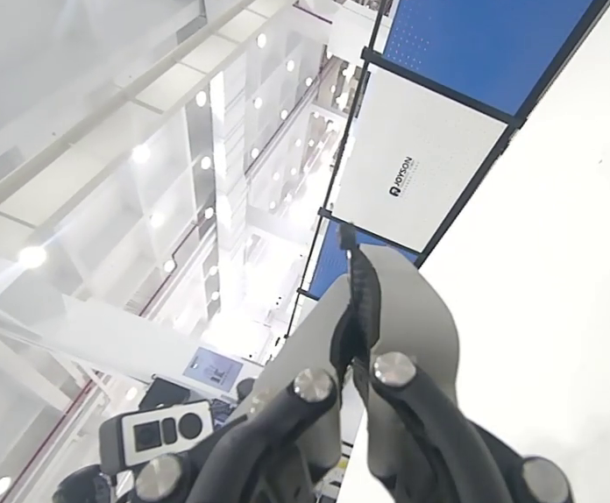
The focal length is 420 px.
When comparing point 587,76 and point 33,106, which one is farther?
point 33,106

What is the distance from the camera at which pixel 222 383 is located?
578.9cm

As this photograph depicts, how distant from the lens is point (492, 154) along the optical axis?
2.568 meters

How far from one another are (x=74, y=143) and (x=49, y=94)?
88.3 centimetres

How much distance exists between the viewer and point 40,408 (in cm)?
807.0

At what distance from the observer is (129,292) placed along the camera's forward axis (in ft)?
28.179

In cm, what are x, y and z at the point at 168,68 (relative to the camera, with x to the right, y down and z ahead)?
(-229.8, -323.3, 778.4)

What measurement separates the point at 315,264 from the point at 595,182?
12.173 feet

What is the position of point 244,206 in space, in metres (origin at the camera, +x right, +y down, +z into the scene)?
(-1.177, -0.974, 9.298)

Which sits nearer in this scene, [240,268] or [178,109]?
[178,109]

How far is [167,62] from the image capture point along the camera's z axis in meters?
7.795

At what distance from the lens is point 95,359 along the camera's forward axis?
236.20 inches

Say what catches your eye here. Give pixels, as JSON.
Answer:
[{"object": "thin black plastic zip tie", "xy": [347, 239]}]

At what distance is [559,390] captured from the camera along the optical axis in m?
0.199

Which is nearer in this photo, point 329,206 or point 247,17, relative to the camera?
point 329,206

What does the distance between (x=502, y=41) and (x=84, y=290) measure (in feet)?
25.213

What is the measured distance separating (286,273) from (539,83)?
23.859ft

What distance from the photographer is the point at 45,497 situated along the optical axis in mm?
7869
